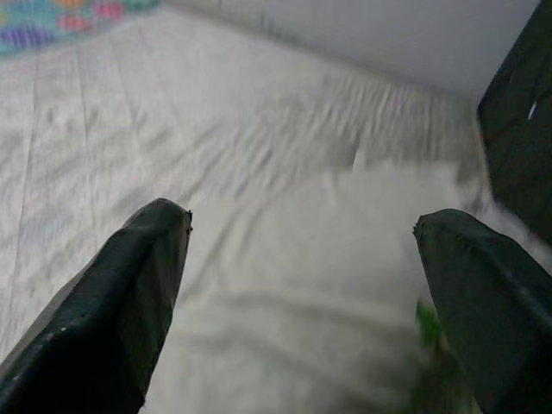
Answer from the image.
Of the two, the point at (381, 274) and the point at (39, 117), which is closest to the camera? It's the point at (381, 274).
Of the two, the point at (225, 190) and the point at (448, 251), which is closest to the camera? It's the point at (448, 251).
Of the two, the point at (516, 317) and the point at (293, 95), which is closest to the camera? It's the point at (516, 317).
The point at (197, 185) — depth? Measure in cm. Estimated at 64.1 centimetres.
